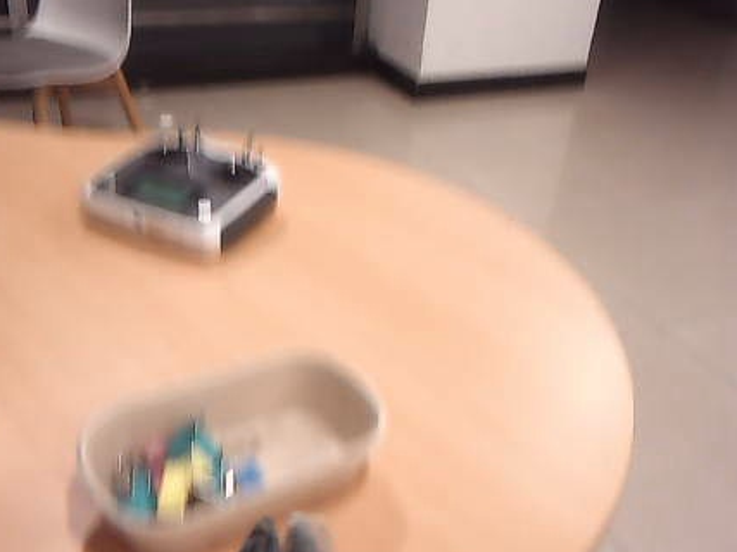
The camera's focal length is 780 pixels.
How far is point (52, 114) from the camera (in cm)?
311.3
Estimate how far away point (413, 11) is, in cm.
364.7
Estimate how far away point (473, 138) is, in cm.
336.7
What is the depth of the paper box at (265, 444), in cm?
49.4
